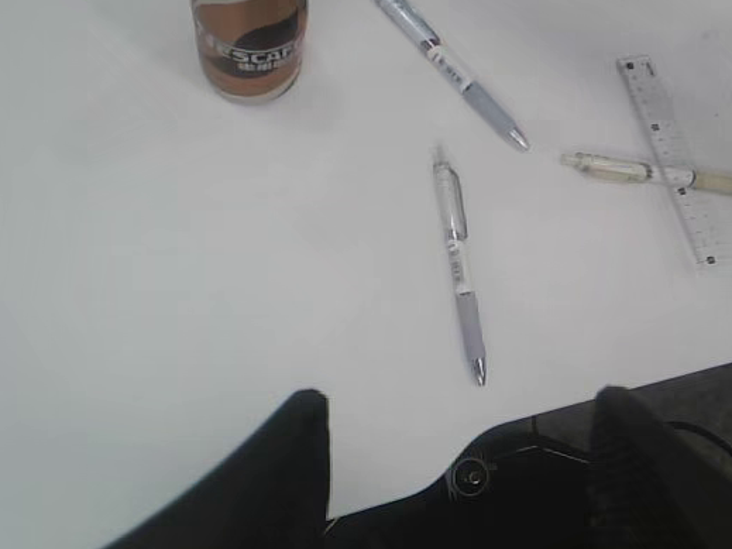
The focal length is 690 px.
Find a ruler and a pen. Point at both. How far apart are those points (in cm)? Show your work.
Ruler: pixel (653, 105), depth: about 49.0 cm
Pen: pixel (389, 2), depth: about 44.4 cm
Offset across the image: about 19.0 cm
Depth offset = 49.0 - 44.4 = 4.6 cm
Straight-line distance = sqrt(offset across the image^2 + depth offset^2) = sqrt(19.0^2 + 4.6^2) = 19.5 cm
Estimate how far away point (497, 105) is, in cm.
44.9
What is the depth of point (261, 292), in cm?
38.9
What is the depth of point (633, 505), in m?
0.096
